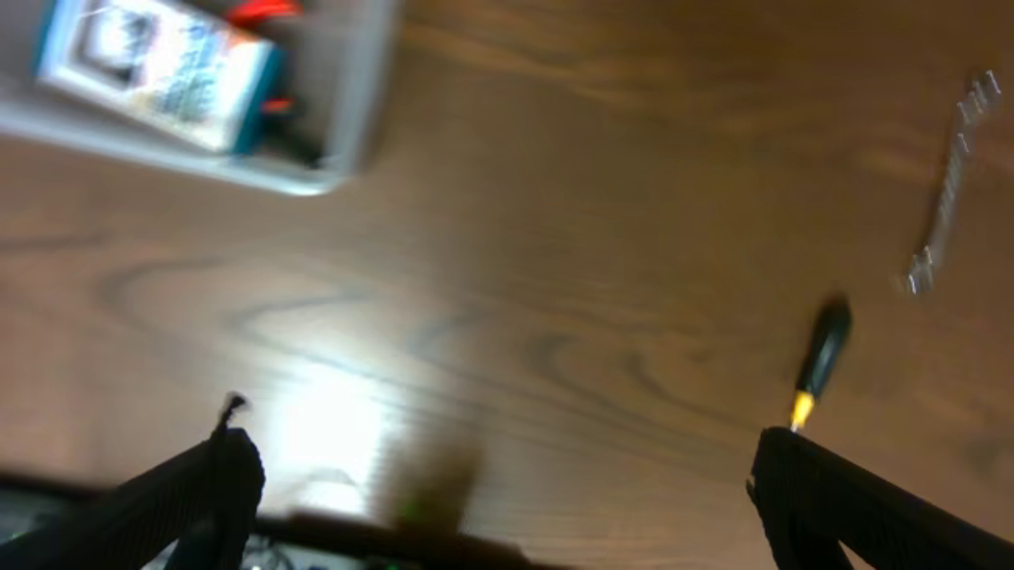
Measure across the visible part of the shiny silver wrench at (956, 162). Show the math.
Real size ≈ 17.3 cm
Edges: (911, 291), (989, 71)
Size in the image = √((989 − 911)² + (291 − 71)²) = 233 px
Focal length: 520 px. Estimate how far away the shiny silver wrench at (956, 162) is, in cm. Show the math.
Distance from the camera = focal length × real size ÷ size in the image = 520 × 17.3 ÷ 233 = 38.6 cm
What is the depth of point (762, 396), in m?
0.417
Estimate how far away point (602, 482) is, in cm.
42.2
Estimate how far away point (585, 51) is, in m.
0.375
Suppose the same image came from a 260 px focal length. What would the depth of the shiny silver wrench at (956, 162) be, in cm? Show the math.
Distance from the camera = focal length × real size ÷ size in the image = 260 × 17.3 ÷ 233 = 19.3 cm
